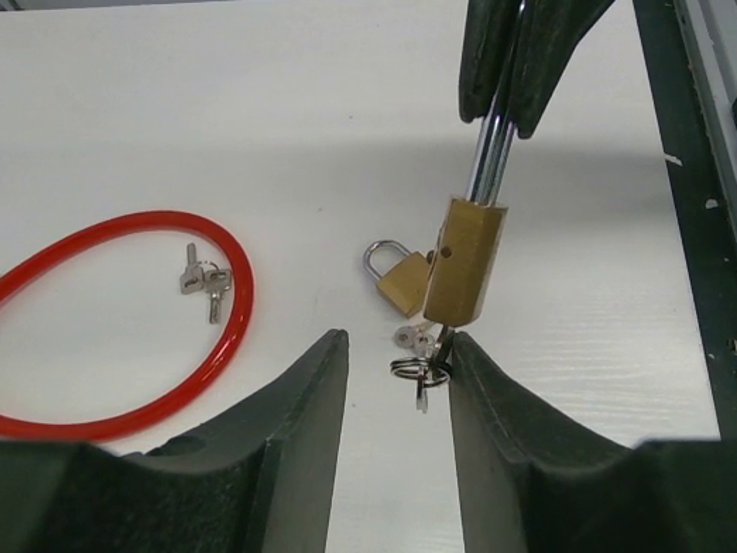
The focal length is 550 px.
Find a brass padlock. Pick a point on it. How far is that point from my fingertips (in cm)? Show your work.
Where the fingertips would meet: pixel (394, 341), depth: about 14.9 cm
Brass padlock: pixel (403, 285), depth: about 34.8 cm
Ahead = object depth - fingertip depth = 34.8 - 14.9 = 19.9 cm
Right of the fingertips: about 0.0 cm
Down from the fingertips: about -1.1 cm
Total distance = sqrt(ahead^2 + right^2 + down^2) = sqrt(19.9^2 + 0.0^2 + (-1.1)^2) = 19.9 cm
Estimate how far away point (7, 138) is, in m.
0.478
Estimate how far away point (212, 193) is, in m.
0.419
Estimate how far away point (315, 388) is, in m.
0.101
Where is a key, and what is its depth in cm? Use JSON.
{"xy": [218, 280], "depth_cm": 37.4}
